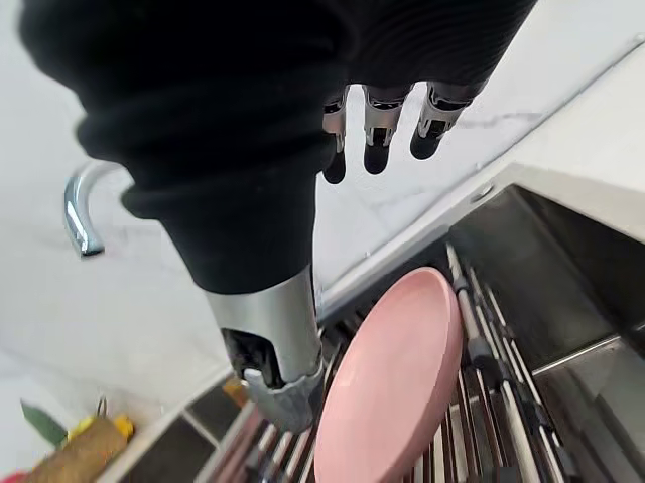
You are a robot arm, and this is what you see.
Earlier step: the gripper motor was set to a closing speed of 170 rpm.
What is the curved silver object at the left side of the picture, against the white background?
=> It appears to be a faucet spout.
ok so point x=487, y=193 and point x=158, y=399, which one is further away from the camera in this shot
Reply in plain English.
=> Out of point x=487, y=193 and point x=158, y=399, the one further from the camera is point x=158, y=399.
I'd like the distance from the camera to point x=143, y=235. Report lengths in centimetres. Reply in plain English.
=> The depth of point x=143, y=235 is 57.8 centimetres.
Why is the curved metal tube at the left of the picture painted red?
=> The curved tube is not red; it has a shiny silver finish.
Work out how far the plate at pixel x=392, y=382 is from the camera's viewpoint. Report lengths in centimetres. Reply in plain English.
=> The distance between the lens and the plate at pixel x=392, y=382 is 27.6 centimetres.
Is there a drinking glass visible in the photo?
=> No, there is not.
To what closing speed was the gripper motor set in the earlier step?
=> 170 rpm.
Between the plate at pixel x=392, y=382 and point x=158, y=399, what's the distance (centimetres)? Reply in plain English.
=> The distance of the plate at pixel x=392, y=382 from point x=158, y=399 is about 69.0 centimetres.
